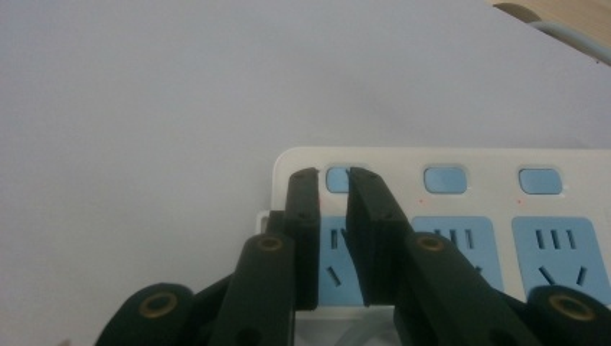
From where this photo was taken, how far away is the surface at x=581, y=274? 4.8 inches
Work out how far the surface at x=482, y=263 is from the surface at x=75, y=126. 8.3 inches
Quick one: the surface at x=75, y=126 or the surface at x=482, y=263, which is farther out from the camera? the surface at x=75, y=126
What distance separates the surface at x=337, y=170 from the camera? 5.3 inches
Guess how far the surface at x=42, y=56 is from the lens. 7.2 inches
